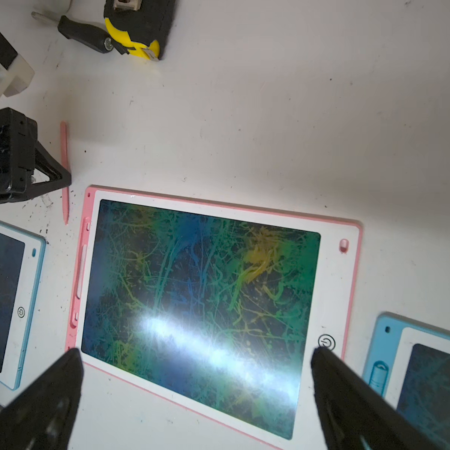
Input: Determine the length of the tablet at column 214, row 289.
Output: Approximately 28 centimeters
